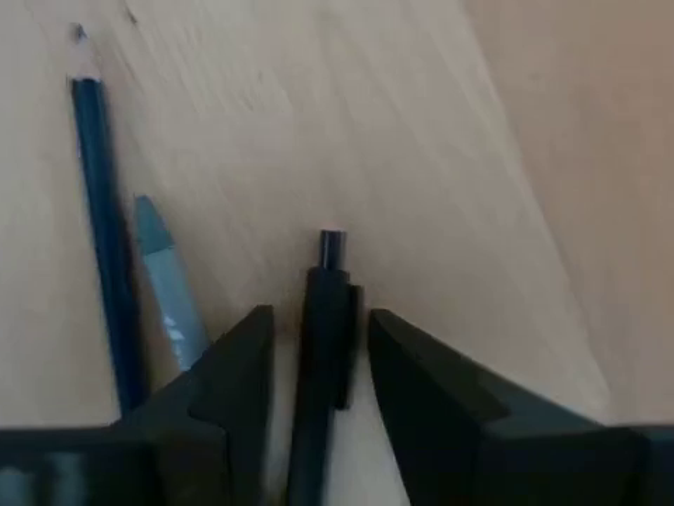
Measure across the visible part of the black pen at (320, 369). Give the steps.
Actual span ≈ 1.2 cm
Opposite edges: (299, 367), (350, 372)
Apparent span = √((350 − 299)² + (372 − 367)²) = 51 px
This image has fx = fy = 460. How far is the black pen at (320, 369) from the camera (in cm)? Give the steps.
Distance = focal length × actual span ÷ apparent span = 460 × 1.2 ÷ 51 = 10.8 cm
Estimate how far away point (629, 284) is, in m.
0.110
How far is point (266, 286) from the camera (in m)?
0.108
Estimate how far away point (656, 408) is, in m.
0.113
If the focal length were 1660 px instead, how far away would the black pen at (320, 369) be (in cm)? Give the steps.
Distance = focal length × actual span ÷ apparent span = 1660 × 1.2 ÷ 51 = 39.1 cm
